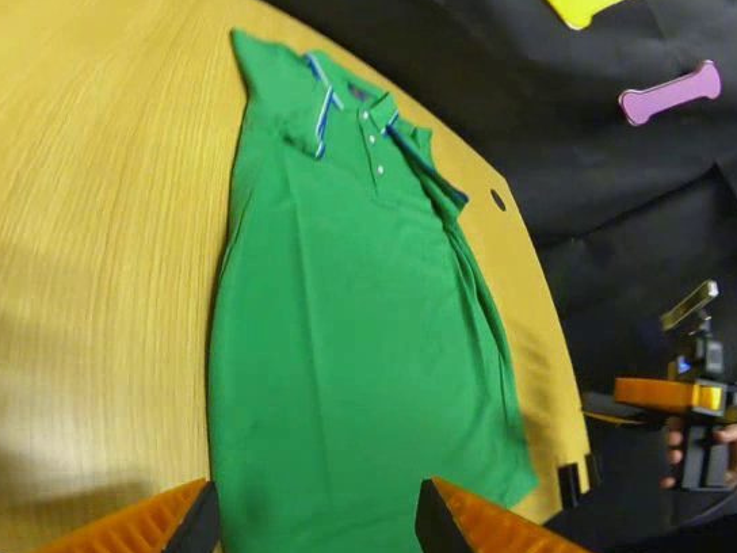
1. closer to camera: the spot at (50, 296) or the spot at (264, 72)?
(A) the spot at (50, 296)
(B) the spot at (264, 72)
A
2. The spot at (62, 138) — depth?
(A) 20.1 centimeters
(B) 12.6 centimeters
A
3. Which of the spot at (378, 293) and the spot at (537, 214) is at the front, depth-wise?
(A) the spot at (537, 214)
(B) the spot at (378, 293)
B
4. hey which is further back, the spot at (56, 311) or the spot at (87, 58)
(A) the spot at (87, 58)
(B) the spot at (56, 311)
A
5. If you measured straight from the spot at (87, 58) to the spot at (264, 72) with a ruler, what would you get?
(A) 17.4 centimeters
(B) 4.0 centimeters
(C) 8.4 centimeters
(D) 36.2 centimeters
A
